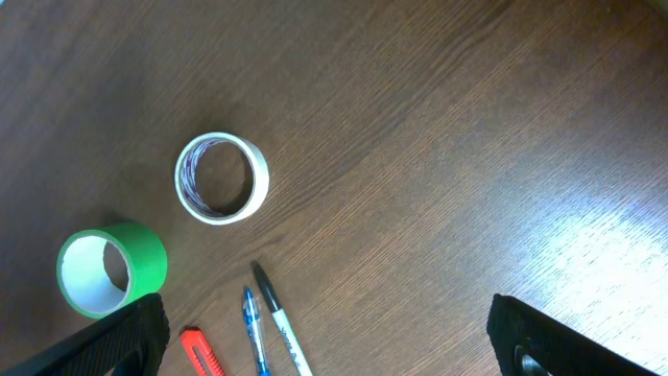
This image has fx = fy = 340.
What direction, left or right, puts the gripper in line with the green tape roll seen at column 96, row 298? left
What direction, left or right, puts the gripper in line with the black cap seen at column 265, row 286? left
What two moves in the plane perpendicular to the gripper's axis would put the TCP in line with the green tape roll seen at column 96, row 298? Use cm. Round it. 25 cm left; 18 cm down
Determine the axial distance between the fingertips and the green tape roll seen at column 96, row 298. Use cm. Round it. 20 cm
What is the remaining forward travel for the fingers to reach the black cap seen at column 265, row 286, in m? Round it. 0.20 m
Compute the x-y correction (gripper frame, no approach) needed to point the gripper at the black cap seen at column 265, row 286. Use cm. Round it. 7 cm left; 16 cm down
